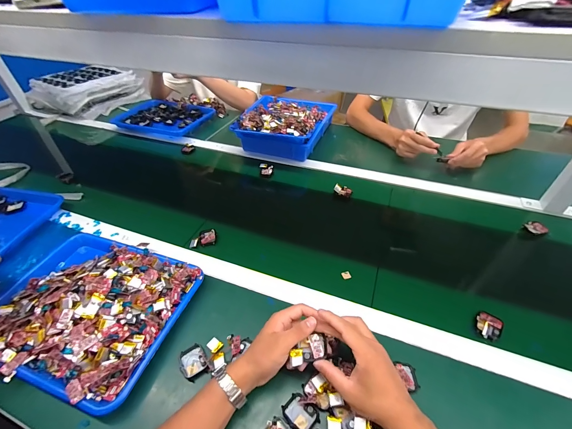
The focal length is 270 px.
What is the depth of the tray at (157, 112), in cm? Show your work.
Edge pixels: (111, 123), (214, 110)
Actual size: about 40.8 cm
Size in the image = sqrt((214 - 111)^2 + (123 - 110)^2) = 104 px
Depth = focal length * actual size / size in the image = 270 * 40.8 / 104 = 105.9 cm
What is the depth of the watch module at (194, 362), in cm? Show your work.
Edge pixels: (180, 371), (206, 354)
Actual size: about 4.8 cm
Size in the image = sqrt((206 - 180)^2 + (371 - 354)^2) = 31 px
Depth = focal length * actual size / size in the image = 270 * 4.8 / 31 = 41.8 cm
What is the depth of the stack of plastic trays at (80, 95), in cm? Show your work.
Edge pixels: (31, 106), (144, 80)
Actual size: about 50.7 cm
Size in the image = sqrt((144 - 31)^2 + (106 - 80)^2) = 116 px
Depth = focal length * actual size / size in the image = 270 * 50.7 / 116 = 118.0 cm
